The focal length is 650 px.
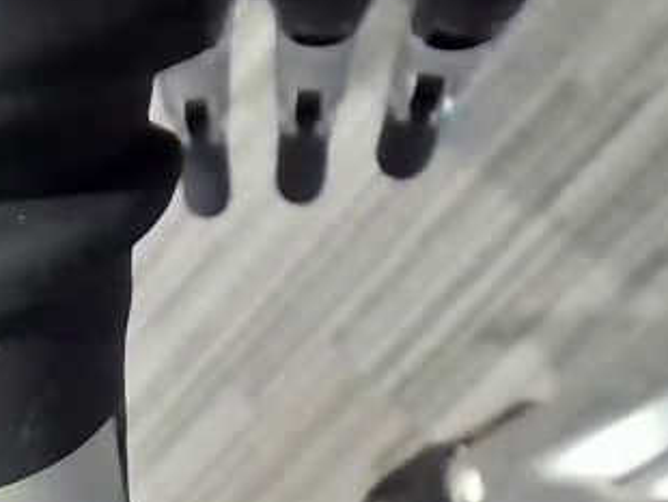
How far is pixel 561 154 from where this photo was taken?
57.1 cm

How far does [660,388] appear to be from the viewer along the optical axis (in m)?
0.528

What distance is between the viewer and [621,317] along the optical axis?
0.543 m

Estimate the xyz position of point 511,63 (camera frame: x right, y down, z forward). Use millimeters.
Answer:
(155, -166, 593)

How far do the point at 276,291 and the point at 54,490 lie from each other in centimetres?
56.9

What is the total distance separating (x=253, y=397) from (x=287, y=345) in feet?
0.207

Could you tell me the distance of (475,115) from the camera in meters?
0.598

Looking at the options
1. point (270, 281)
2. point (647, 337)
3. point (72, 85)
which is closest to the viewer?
point (72, 85)

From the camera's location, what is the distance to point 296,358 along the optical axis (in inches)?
24.63

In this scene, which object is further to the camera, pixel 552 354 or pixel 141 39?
pixel 552 354

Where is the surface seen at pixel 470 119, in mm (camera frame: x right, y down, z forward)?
(121, -118, 599)

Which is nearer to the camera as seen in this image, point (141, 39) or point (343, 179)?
point (141, 39)

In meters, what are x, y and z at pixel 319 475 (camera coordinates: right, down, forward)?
(-0.014, 0.209, 0.605)

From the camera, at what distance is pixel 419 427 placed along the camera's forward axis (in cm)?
58.2

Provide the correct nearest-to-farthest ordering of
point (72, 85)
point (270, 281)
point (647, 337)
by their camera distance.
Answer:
point (72, 85) → point (647, 337) → point (270, 281)

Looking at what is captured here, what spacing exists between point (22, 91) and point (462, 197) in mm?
561

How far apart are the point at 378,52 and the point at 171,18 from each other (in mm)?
602

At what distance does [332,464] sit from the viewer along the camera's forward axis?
0.602 metres

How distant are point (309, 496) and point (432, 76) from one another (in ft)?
1.695

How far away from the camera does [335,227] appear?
2.063 feet

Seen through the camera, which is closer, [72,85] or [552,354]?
[72,85]

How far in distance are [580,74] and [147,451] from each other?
549 millimetres

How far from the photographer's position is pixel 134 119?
0.201ft
